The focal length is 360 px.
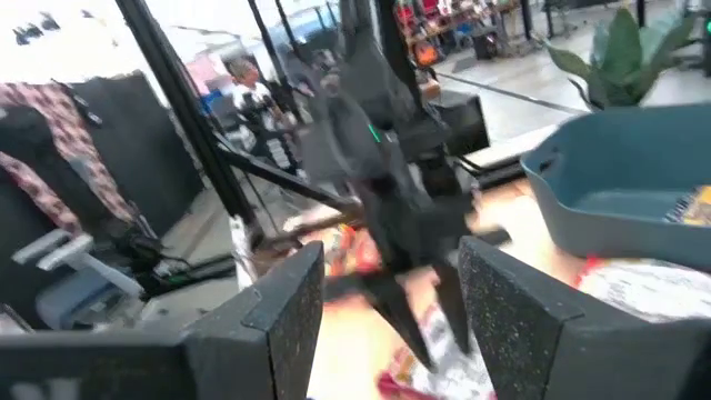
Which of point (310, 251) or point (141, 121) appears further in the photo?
point (141, 121)

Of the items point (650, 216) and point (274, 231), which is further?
point (274, 231)

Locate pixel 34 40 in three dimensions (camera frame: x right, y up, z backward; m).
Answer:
(-2.655, 1.307, -2.956)

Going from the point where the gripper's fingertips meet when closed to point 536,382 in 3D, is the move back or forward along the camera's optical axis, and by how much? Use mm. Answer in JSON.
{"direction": "back", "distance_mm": 42}

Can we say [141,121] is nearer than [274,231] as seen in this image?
No

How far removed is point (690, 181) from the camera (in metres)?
0.436

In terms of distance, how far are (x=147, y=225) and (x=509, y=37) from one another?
514.9 centimetres

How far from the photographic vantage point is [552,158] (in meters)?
0.485

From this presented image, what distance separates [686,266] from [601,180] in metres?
0.214

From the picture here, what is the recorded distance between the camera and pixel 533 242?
48.0cm

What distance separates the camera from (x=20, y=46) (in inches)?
112.65

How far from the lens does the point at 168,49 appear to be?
560mm

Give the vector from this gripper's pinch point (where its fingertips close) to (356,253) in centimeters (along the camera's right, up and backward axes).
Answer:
(-0.9, -6.0, -39.8)

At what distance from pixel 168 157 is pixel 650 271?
4.345m

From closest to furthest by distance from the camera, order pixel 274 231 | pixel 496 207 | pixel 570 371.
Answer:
1. pixel 570 371
2. pixel 496 207
3. pixel 274 231

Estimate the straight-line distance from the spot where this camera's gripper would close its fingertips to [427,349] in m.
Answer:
0.216

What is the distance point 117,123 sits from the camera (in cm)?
340.6

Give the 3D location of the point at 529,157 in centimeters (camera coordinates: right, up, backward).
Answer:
(22.3, 5.3, -45.9)

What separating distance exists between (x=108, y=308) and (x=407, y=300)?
77.51 inches

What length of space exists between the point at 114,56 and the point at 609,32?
4.294 metres

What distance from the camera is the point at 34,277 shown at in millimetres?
2141

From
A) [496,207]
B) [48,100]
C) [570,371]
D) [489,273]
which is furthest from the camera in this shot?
[48,100]

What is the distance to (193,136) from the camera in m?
0.605

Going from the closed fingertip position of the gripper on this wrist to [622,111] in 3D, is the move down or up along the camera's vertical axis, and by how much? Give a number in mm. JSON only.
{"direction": "up", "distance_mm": 131}

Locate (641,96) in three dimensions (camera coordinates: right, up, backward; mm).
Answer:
(386, 138, -480)

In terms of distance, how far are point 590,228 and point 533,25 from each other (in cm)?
554.2

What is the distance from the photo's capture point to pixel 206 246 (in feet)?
10.208
